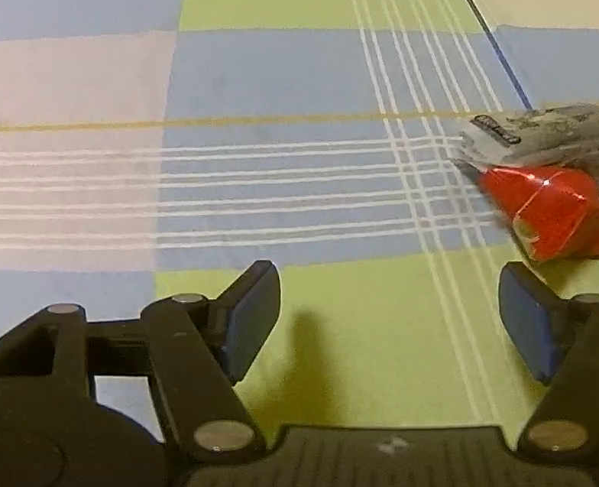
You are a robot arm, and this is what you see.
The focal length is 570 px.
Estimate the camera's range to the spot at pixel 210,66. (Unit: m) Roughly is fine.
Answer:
0.27 m or so.
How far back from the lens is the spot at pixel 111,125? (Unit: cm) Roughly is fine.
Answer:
Depth: 24 cm.
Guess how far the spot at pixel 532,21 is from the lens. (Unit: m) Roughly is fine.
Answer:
Approximately 0.31 m.
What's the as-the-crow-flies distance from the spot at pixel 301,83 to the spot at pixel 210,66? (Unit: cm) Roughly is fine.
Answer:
Straight line: 5 cm.
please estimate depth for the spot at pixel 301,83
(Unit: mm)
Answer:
Somewhere near 267 mm.
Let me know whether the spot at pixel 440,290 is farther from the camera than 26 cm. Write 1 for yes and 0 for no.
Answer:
0
